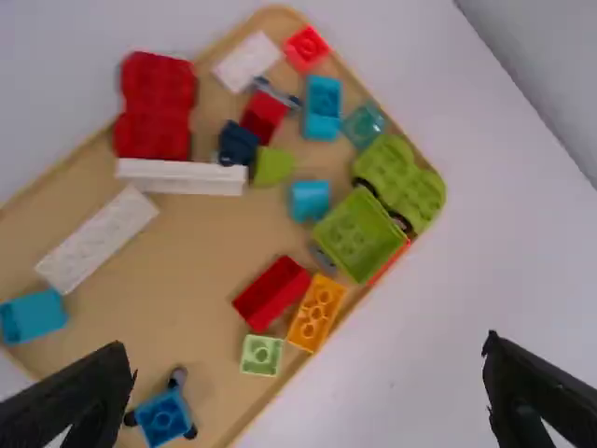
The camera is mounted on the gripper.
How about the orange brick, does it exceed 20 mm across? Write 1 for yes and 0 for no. 1
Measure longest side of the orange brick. About 65 mm
